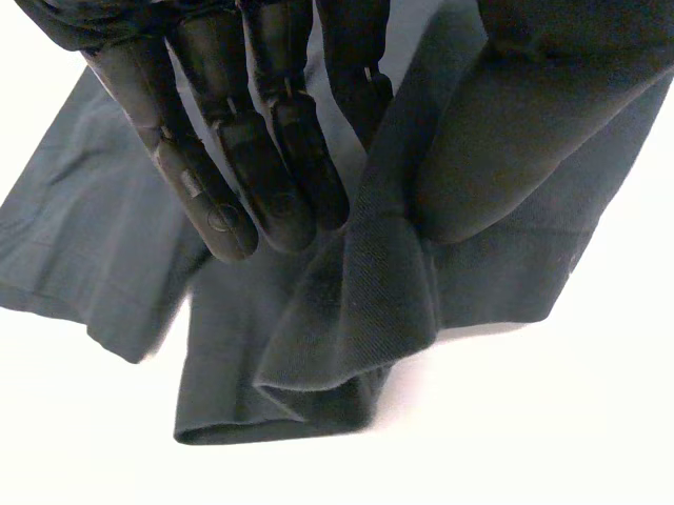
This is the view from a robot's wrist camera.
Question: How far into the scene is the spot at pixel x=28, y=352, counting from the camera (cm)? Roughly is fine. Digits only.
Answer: 28

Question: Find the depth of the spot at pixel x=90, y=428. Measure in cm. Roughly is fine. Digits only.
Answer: 25

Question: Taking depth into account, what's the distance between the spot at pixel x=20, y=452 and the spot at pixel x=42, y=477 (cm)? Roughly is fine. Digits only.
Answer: 2

